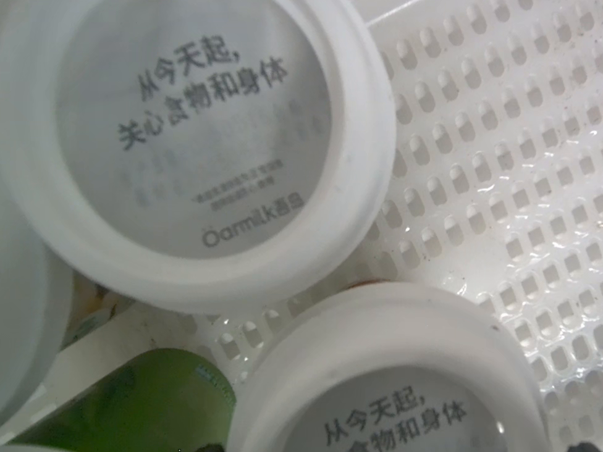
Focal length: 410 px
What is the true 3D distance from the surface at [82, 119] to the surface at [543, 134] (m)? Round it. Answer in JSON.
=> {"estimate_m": 0.14}
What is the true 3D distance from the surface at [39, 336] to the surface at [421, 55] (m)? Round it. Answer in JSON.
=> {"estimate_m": 0.13}
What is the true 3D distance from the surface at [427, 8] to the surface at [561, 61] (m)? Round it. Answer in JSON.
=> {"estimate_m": 0.06}
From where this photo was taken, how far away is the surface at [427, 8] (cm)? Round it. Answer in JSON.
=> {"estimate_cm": 14}
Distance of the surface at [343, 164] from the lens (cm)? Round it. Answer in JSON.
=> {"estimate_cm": 8}
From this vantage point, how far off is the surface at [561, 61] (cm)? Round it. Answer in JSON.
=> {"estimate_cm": 14}
